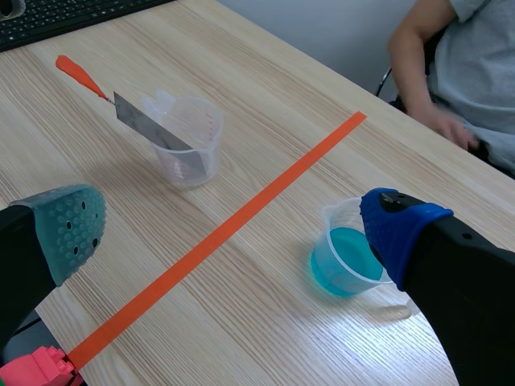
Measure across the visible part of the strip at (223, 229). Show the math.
True span: about 53.2 cm
Edge pixels: (72, 362), (359, 111)
Span in pixels = sqrt((359 - 72)^2 + (362 - 111)^2) = 381 px
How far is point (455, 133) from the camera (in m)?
0.67
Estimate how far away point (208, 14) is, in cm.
68.2
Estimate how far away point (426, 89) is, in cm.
73.6
